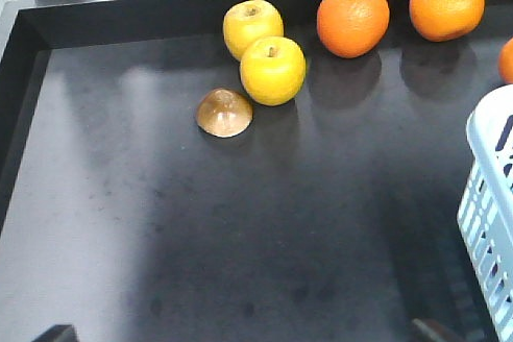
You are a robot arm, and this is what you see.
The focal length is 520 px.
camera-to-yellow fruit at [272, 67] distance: 60.6 cm.
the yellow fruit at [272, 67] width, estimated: 7.7 cm.
